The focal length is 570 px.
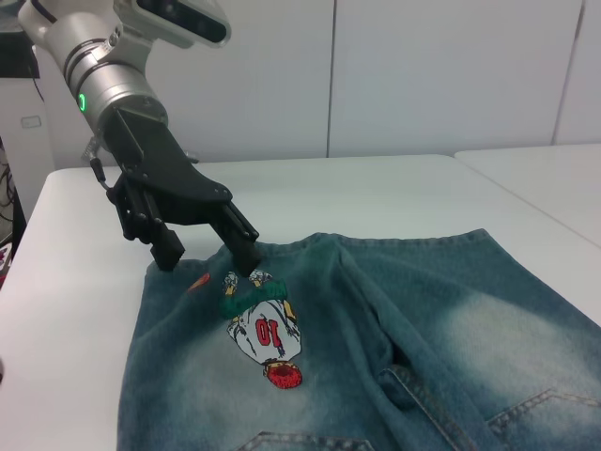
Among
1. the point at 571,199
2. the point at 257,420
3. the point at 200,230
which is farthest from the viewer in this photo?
the point at 571,199

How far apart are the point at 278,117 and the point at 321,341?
0.476m

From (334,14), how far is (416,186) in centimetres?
26.6

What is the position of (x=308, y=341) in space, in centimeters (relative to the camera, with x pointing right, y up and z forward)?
(0.2, -9.0, 44.4)

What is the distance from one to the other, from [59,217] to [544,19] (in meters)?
0.736

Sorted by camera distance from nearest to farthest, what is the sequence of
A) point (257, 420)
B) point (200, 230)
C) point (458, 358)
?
point (257, 420)
point (458, 358)
point (200, 230)

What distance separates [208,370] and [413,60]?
60.8cm

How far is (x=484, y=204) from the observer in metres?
0.719

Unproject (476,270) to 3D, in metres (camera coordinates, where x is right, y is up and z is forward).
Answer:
(0.165, -0.042, 0.552)

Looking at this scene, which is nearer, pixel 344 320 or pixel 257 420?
pixel 257 420

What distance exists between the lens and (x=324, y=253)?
0.548 meters

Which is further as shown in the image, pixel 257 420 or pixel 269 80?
pixel 269 80

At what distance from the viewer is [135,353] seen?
0.416 metres

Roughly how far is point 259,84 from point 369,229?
307 millimetres

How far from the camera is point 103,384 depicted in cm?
39.6

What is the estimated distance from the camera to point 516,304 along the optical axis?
1.627 feet

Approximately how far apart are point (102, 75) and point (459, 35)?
1.863ft

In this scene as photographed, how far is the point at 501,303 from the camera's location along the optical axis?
497mm

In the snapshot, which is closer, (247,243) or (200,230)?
(247,243)

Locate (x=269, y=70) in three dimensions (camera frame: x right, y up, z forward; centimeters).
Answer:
(-5.3, 22.2, 81.2)

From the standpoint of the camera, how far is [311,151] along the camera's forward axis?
2.880ft

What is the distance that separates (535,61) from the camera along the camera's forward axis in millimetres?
891

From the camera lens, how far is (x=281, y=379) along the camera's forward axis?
0.403 m
